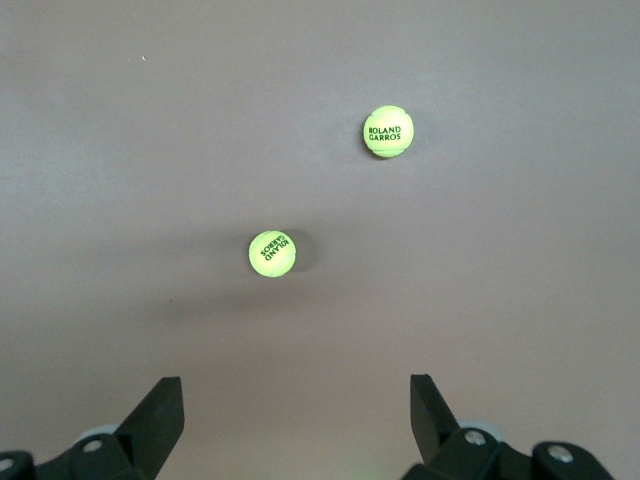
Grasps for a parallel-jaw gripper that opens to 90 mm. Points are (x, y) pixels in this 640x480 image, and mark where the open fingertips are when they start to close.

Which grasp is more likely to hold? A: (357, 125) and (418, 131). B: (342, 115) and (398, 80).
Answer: A

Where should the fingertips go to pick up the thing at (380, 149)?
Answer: [[372, 104], [402, 160]]

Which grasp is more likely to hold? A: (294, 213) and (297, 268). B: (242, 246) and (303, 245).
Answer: B

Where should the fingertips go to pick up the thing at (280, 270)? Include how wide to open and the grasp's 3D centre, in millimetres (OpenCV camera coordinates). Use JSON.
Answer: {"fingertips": [[247, 236], [298, 267]], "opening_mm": 88, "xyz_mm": [-72, 16, 567]}

